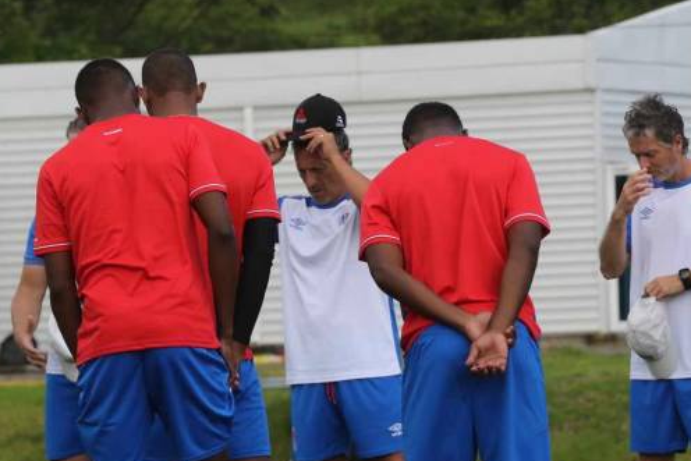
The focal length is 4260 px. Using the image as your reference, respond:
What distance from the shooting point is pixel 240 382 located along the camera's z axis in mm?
16811

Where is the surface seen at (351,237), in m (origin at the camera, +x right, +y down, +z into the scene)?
(0.03, 0.03, 21.19)

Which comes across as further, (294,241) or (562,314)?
(562,314)

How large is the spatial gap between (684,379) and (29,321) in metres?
3.36

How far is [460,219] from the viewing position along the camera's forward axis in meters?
16.2

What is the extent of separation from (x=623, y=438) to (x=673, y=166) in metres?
24.4

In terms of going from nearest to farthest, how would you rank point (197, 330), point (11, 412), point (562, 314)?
point (197, 330) < point (11, 412) < point (562, 314)

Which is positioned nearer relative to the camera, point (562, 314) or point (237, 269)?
point (237, 269)

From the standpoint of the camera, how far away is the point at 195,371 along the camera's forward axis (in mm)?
15868

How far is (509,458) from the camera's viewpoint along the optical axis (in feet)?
52.4

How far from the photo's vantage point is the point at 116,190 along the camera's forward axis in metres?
15.9

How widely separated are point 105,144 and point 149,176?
0.25m

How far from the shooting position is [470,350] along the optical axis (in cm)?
1598

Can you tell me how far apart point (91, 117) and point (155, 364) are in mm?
1544

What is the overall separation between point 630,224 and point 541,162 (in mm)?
47183

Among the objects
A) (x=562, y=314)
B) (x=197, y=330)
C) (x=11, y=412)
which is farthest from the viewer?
(x=562, y=314)

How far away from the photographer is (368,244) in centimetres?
1639

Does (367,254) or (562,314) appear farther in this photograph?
(562,314)

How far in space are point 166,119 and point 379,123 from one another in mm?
52754

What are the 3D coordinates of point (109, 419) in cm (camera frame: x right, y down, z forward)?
(-88, 71, 1593)

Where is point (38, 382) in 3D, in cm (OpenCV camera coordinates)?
(-424, 210, 5886)

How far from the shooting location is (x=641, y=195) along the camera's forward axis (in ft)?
68.5

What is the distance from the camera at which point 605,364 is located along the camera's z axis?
53.1 meters
